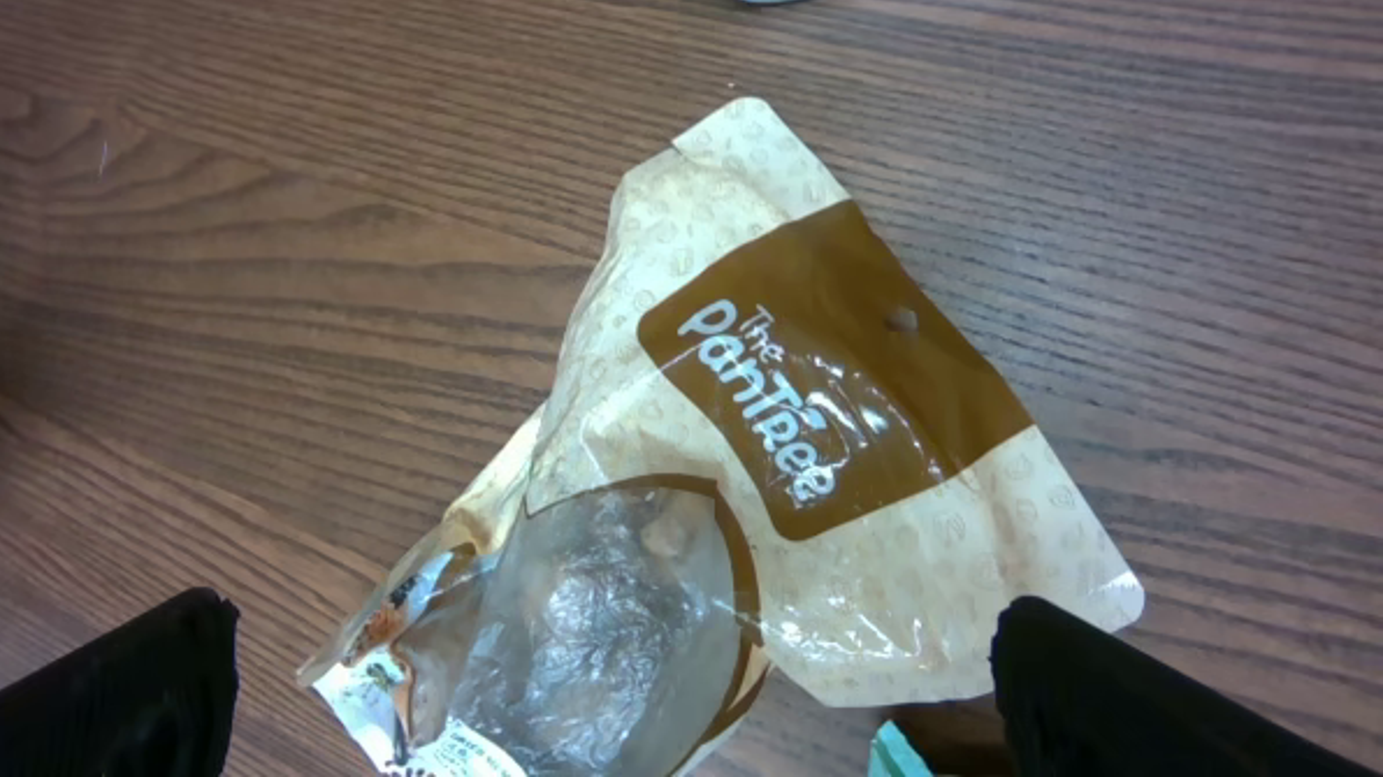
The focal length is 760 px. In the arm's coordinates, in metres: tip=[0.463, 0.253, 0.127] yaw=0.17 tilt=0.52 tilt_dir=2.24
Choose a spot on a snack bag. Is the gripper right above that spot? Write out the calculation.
Snack bag: at (776, 497)
Where the gripper would land: (730, 515)
Offset right in the image: about 0.011 m
Offset up in the image: about 0.004 m
Image right, in the arm's axes = (cos(yaw), sin(yaw)) = (cos(0.17), sin(0.17)) = (0.986, 0.169)
Image up, in the arm's axes = (-sin(yaw), cos(yaw)) = (-0.169, 0.986)
Move = offset right * image right + offset up * image up = 0.011 * (0.986, 0.169) + 0.004 * (-0.169, 0.986) = (0.010, 0.006) m
Goal = tip + move = (0.463, 0.253) + (0.010, 0.006) = (0.473, 0.259) m
Distance to move = sqrt(0.010^2 + 0.006^2) = 0.012 m
Lined up (within 0.02 m)? 0.012 < 0.02, so yes
